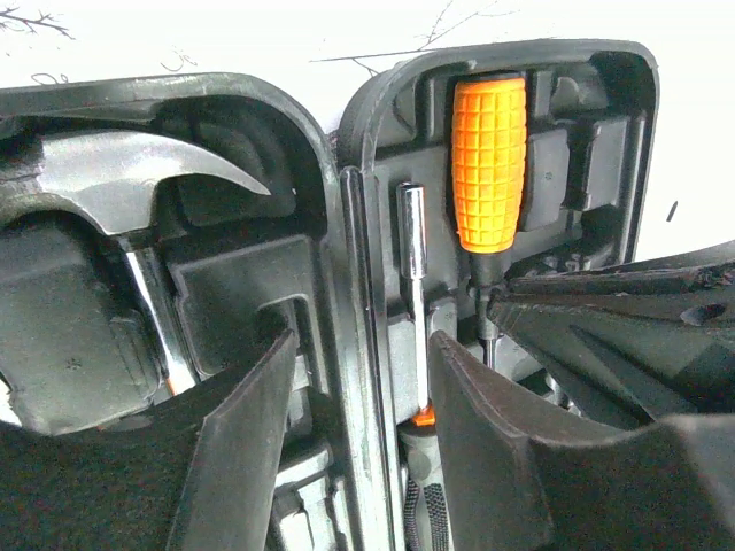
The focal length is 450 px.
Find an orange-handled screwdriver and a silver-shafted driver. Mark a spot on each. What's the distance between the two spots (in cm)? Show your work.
Orange-handled screwdriver: pixel (488, 123), depth ~ 15.4 cm
Silver-shafted driver: pixel (411, 218), depth ~ 15.4 cm
Gap across the image ~ 4.2 cm
Depth gap = 15.4 - 15.4 = 0.0 cm
Total distance = sqrt(gap across the image**2 + depth gap**2) = sqrt(4.2**2 + 0.0**2) = 4.2 cm
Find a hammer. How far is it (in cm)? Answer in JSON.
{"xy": [98, 175], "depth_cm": 10.1}
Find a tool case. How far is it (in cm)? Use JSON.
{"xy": [284, 284], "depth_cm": 13.3}
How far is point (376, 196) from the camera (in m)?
0.13
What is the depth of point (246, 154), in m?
0.12
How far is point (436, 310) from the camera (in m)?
0.17
